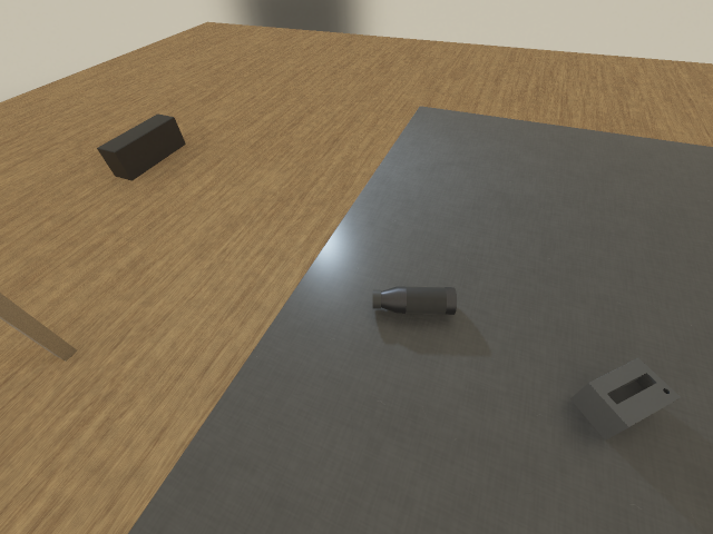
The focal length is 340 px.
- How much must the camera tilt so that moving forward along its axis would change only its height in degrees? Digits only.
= 42
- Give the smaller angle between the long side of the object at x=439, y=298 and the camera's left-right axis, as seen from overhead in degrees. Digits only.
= 3
